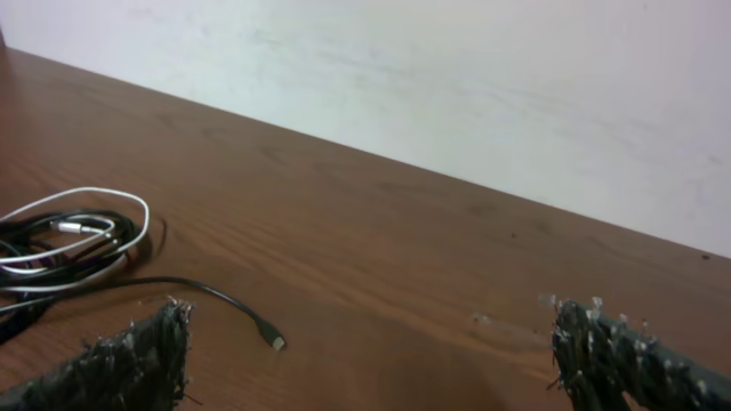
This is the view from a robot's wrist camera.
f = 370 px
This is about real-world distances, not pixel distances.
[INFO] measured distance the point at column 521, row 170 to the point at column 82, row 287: 21.2 in
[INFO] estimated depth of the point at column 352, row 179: 21.2 in
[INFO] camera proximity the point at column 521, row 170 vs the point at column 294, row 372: The point at column 294, row 372
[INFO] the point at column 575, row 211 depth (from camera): 21.7 in
